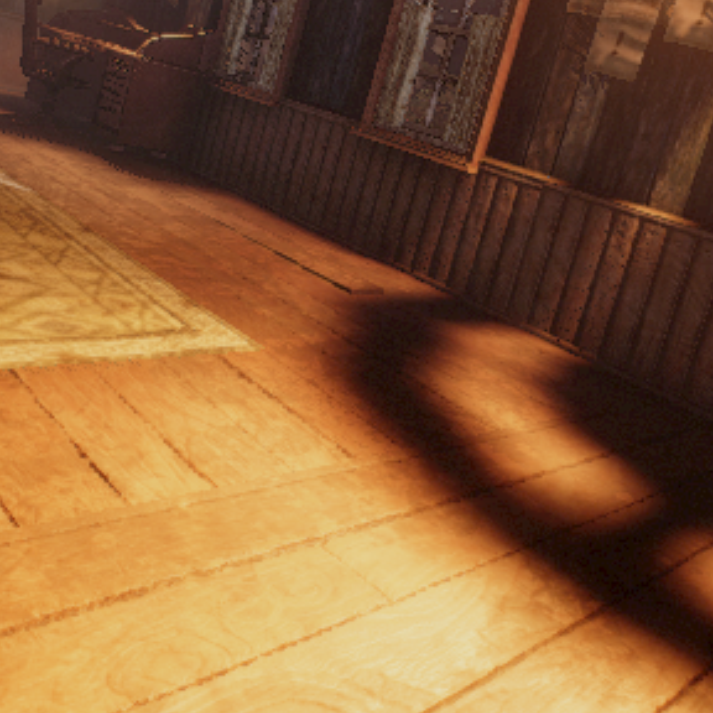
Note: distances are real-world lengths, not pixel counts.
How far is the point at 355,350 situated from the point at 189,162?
4.05 m

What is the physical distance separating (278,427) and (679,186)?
8.29 ft

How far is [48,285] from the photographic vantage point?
3.02m

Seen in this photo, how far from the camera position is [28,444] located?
80.9 inches

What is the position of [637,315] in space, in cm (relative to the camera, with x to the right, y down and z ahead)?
(144, -23, 404)

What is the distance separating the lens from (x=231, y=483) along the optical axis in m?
2.14

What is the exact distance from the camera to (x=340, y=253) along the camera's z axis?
5.15m

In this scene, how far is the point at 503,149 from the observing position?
456cm

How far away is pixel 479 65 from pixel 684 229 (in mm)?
1624

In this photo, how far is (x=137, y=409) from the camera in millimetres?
2376

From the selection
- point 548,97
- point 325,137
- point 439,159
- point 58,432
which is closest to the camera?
point 58,432

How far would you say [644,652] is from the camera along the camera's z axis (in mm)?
1955

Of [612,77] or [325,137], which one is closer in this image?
[612,77]

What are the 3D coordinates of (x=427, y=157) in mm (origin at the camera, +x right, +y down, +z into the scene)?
(446, -1261, 4807)

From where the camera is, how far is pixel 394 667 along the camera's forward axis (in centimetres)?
168

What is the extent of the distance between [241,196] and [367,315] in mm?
2656

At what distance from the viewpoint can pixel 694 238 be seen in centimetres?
380

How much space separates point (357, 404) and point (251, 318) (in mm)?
799

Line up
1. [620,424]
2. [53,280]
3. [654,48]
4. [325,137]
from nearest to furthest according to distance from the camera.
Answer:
[53,280] → [620,424] → [654,48] → [325,137]

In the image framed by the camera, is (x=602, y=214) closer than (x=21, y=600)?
No

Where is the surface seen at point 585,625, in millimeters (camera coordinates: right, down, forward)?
(535, 595, 1991)

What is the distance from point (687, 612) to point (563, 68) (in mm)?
3094

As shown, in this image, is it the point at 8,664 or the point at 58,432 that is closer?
the point at 8,664
